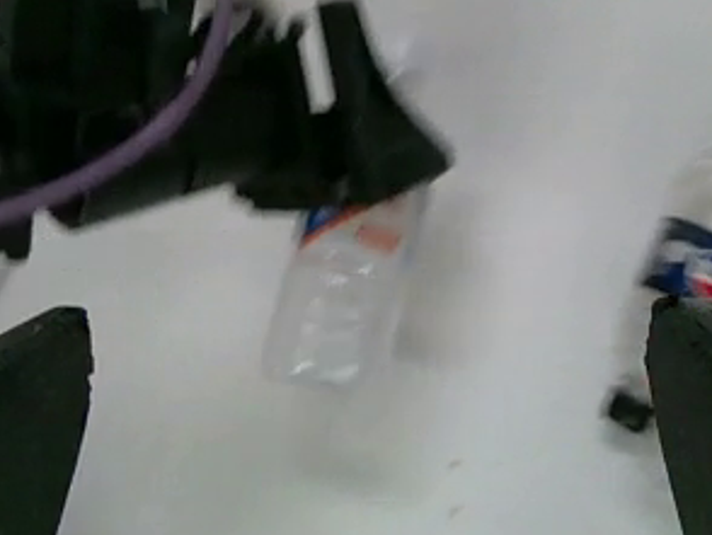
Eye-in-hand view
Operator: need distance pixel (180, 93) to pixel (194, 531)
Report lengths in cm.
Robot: around 38.4cm
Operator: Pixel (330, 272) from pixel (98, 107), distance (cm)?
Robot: around 19.0cm
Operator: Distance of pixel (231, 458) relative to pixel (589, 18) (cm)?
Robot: around 39.2cm
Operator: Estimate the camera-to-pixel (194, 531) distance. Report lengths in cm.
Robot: around 67.1cm
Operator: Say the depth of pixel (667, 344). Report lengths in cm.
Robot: around 13.6cm
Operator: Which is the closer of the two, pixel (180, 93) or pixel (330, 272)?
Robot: pixel (180, 93)
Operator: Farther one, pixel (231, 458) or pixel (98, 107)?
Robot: pixel (231, 458)
